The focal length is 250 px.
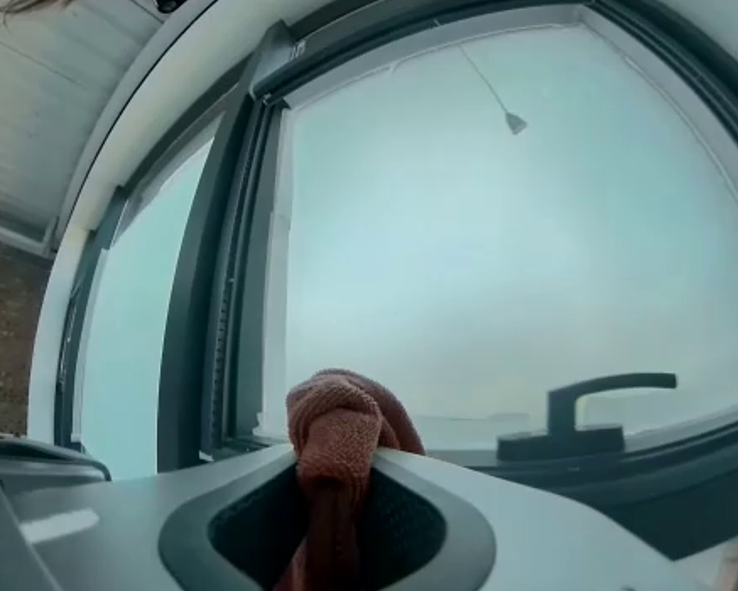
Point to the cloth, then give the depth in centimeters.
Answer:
[335, 417], 8.6 centimeters

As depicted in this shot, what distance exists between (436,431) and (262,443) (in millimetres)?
219

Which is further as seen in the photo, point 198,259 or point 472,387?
point 198,259

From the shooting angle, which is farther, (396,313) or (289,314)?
(289,314)

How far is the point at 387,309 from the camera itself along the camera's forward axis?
325 mm

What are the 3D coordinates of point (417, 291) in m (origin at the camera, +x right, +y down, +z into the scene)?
(0.061, -0.006, 0.317)

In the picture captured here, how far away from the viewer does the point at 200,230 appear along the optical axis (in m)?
0.37

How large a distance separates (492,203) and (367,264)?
0.18 metres

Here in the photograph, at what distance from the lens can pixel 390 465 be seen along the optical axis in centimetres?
7.6

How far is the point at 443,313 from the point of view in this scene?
0.30 meters

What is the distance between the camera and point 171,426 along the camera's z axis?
10.56 inches

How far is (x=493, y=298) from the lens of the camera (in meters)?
0.28

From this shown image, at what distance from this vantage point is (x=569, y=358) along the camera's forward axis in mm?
227

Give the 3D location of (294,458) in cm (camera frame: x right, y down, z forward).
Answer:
(-2.6, 5.8, 7.7)

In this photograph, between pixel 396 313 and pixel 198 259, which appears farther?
pixel 198 259

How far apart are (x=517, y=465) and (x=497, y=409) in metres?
0.07

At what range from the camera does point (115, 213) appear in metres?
1.39

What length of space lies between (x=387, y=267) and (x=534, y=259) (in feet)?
0.59
